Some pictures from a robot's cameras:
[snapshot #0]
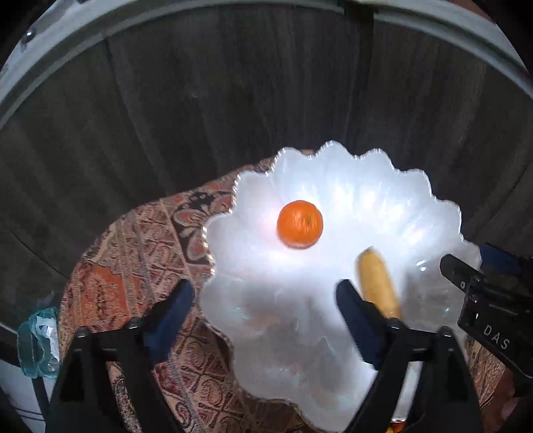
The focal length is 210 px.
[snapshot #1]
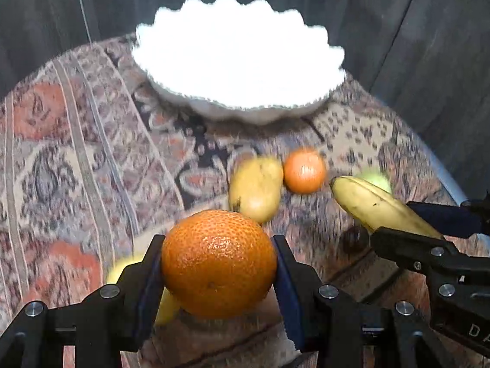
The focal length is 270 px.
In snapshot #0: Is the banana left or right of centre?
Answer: right
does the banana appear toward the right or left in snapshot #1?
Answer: right
